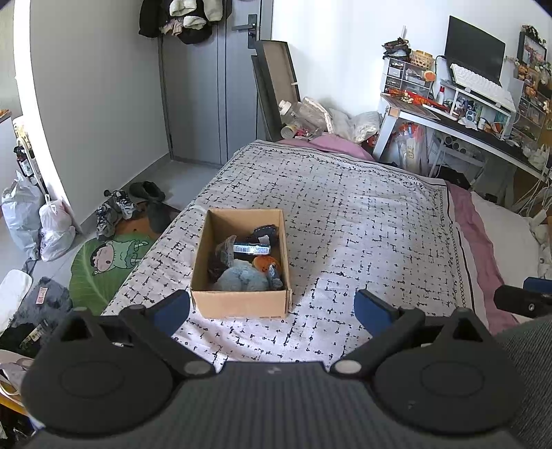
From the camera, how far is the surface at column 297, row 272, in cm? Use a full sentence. Along the camera's viewing axis, the surface at column 297, row 272 is 52.3 cm out.
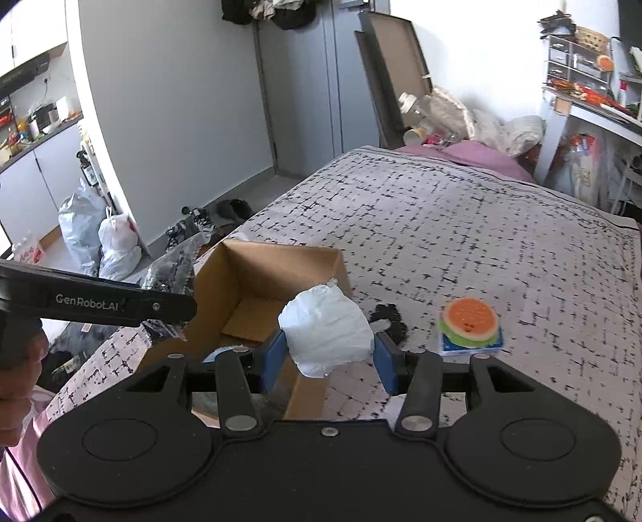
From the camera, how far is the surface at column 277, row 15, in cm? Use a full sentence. Along the camera's viewing axis, the surface at column 277, row 15 is 96.6 cm out.
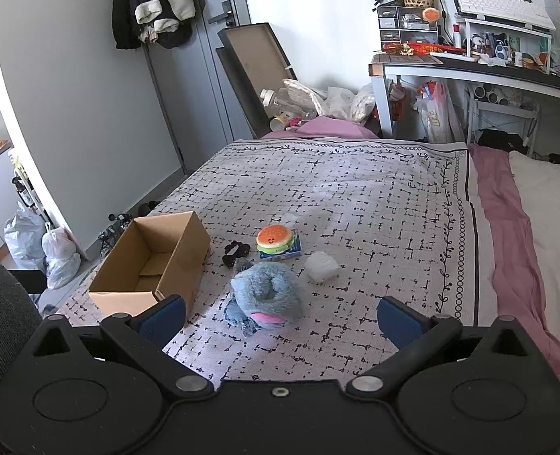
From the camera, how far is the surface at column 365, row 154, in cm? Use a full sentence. Along the camera's viewing axis, the surface at column 365, row 154 is 75.0 cm out.
